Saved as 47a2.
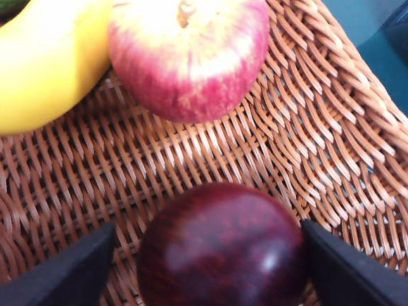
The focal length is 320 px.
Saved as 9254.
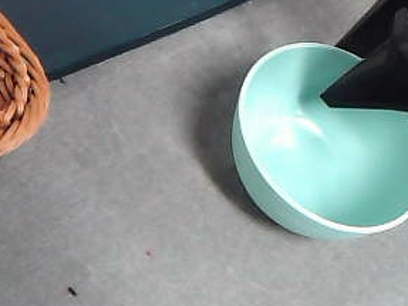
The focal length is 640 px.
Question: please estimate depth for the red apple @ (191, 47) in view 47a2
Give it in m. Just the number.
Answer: 0.117

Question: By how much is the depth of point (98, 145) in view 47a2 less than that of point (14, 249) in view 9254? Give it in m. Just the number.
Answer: 0.158

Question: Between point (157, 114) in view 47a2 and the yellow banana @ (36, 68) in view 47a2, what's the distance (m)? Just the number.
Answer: 0.049

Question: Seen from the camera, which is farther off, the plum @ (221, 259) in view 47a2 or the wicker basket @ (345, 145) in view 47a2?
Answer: wicker basket

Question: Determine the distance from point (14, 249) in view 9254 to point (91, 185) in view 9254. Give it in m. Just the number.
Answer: 0.052

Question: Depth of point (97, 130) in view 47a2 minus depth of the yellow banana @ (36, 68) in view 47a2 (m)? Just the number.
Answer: 0.049

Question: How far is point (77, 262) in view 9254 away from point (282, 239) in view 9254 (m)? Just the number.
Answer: 0.117

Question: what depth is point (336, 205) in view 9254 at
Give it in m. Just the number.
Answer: 0.389

